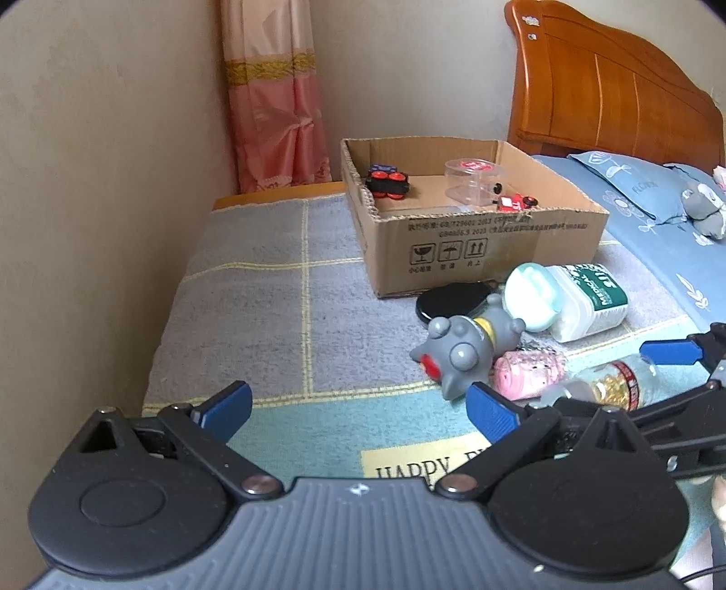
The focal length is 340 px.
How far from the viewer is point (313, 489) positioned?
55 mm

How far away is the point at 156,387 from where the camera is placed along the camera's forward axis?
218mm

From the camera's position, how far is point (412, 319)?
0.28 meters

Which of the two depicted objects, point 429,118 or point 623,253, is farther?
point 429,118

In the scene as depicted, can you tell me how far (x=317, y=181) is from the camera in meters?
0.93

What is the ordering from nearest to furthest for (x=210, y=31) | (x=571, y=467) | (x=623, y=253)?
(x=571, y=467)
(x=623, y=253)
(x=210, y=31)

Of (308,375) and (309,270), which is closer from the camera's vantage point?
(308,375)

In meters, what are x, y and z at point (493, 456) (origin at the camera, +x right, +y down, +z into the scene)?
(0.031, 0.035, 0.068)

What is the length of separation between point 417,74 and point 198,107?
780mm

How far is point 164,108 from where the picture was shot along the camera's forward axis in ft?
1.23

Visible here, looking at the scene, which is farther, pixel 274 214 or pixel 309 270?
pixel 274 214

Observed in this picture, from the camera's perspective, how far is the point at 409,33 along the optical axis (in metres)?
0.85

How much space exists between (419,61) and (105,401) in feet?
4.01

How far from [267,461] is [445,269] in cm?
20.5

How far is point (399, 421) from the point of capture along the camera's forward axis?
209 mm

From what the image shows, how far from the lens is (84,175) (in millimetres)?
219

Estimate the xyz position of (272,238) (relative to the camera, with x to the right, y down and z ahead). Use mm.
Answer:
(-97, -74, 365)

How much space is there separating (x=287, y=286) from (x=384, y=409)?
14.9cm

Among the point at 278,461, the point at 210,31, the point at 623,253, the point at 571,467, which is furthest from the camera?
the point at 210,31

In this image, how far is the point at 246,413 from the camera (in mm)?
126

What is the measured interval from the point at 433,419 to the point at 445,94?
1176 millimetres

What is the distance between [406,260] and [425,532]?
0.23 metres

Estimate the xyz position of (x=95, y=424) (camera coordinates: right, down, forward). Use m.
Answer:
(-0.078, 0.035, 0.073)
